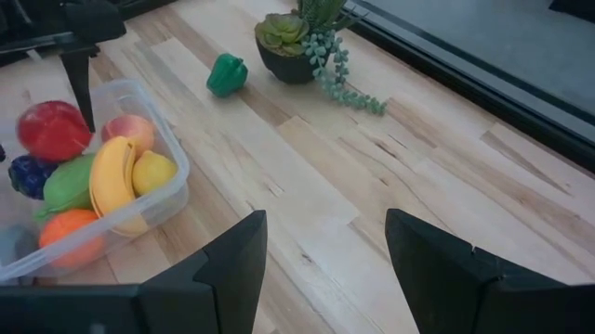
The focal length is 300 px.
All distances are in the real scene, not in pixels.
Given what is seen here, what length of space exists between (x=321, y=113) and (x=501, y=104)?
0.730ft

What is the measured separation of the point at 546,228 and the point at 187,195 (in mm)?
359

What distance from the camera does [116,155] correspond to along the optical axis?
278 millimetres

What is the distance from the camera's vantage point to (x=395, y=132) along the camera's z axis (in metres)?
0.367

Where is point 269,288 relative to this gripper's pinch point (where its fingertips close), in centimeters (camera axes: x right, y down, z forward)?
(-3.7, 8.7, 15.8)

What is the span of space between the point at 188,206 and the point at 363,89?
0.269 m

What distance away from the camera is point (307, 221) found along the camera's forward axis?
30.4 cm

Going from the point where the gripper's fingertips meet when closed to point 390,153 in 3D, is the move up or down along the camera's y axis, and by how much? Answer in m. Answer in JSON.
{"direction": "up", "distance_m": 0.037}

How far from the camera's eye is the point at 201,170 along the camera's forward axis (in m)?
0.341

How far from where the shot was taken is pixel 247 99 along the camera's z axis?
40.5 cm

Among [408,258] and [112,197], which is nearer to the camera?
[408,258]

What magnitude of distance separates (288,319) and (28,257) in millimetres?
200

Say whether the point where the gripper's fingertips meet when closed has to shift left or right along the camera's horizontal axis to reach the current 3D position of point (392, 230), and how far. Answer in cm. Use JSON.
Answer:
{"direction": "right", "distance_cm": 2.0}

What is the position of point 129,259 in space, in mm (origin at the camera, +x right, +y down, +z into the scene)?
(-161, 86, 285)

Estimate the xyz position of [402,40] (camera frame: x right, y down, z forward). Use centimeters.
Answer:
(15.2, -18.9, 44.0)

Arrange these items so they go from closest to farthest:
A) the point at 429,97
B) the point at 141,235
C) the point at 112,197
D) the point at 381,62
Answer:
1. the point at 112,197
2. the point at 141,235
3. the point at 429,97
4. the point at 381,62

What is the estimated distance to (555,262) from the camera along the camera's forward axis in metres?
0.275

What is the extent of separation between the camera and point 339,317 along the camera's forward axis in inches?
9.95

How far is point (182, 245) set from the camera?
0.292 meters

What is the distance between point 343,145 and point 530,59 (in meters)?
2.036

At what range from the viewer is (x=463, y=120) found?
375 millimetres

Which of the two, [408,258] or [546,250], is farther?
[546,250]

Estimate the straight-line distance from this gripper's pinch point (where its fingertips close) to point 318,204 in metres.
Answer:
0.205

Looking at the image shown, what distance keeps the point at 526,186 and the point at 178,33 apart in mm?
537

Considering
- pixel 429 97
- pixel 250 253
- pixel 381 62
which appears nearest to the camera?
pixel 250 253

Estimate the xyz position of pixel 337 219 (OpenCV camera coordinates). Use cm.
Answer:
(4.0, 5.1, 30.4)

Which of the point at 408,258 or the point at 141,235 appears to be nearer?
the point at 408,258
